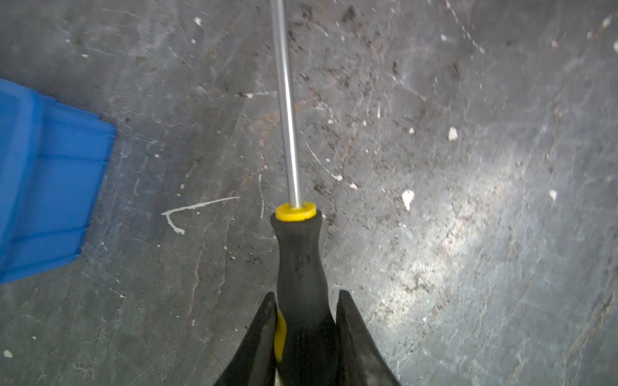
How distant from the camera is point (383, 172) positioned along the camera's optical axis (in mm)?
155

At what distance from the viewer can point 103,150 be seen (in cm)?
18.4

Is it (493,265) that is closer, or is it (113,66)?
(493,265)

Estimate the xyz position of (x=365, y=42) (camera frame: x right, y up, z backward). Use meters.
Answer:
(0.042, 0.098, -0.158)

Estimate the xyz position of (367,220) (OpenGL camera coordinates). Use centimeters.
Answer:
(4.3, -2.3, -15.6)

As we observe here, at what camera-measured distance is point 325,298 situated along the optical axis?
7.3 centimetres

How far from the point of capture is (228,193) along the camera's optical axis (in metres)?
0.172

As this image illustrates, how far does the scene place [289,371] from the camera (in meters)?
0.067

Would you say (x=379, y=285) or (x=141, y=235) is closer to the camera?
(x=379, y=285)

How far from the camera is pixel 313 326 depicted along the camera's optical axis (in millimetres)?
69

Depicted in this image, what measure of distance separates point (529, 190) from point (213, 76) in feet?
0.787

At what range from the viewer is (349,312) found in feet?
0.237

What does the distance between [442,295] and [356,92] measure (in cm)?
14.6

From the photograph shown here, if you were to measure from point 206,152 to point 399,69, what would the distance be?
158 mm

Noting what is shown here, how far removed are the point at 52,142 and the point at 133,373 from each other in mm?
182

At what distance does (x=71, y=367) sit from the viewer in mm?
190
